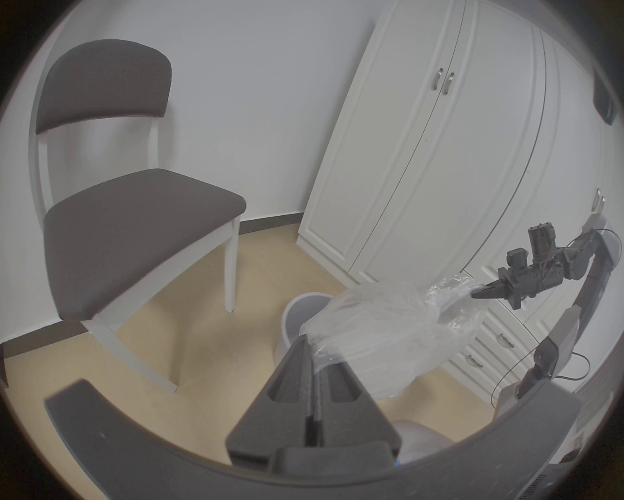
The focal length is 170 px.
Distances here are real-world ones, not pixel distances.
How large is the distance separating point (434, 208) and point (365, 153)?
0.37 meters

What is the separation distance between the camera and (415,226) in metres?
0.60

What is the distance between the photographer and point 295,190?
1.08 m

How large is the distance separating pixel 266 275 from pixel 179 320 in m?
0.43

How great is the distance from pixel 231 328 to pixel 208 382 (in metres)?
0.20

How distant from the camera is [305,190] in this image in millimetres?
1146

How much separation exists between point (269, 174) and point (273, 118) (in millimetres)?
291

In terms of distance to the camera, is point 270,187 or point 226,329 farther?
point 270,187

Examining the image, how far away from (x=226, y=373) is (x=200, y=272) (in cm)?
44.1

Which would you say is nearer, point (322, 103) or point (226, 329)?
point (226, 329)

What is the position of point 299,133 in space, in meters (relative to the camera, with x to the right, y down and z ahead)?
(-0.066, -0.640, 0.809)

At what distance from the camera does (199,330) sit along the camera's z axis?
0.47 meters

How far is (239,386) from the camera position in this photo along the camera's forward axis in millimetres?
387

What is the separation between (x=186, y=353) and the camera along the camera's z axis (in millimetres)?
398

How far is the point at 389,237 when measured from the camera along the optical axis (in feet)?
2.24

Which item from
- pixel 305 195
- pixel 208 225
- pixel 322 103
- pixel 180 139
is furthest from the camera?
pixel 305 195

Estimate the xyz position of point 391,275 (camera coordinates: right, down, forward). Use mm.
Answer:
(363, 116, 716)

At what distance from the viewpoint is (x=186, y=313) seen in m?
0.50

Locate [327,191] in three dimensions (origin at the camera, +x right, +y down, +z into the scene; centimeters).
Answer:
(8.0, -29.8, 83.1)

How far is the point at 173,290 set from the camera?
0.54 m

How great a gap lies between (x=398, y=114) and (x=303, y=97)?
0.48 metres

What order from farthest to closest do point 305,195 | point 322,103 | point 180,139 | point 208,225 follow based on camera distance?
1. point 305,195
2. point 322,103
3. point 180,139
4. point 208,225

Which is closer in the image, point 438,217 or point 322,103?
point 438,217
